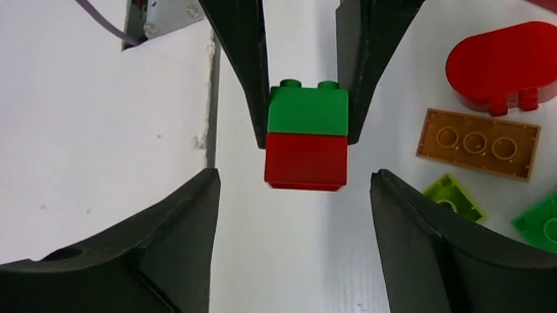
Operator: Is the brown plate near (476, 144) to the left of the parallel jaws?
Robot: Nope.
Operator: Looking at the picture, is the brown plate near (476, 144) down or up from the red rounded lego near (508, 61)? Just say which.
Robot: Down.
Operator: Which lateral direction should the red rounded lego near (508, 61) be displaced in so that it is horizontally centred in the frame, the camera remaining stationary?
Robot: Left.
